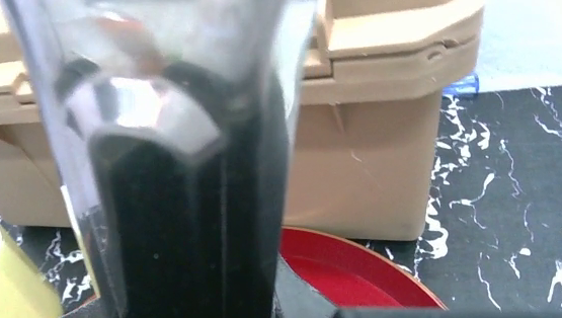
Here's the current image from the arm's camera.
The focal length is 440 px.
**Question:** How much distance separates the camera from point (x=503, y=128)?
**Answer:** It's 41.5 centimetres away.

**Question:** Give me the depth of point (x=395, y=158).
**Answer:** About 27.3 centimetres.

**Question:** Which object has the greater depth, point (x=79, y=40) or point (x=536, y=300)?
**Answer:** Probably point (x=536, y=300).

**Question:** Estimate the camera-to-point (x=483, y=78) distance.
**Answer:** Roughly 46.5 centimetres from the viewpoint.

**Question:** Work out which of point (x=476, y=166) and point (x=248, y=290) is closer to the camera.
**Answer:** The closer one is point (x=248, y=290).

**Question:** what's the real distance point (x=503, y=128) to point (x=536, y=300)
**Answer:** Estimated: 17.6 centimetres.

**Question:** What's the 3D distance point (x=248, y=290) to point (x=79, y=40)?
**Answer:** The distance is about 4.6 centimetres.

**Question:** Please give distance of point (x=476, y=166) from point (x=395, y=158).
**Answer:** About 14.8 centimetres apart.

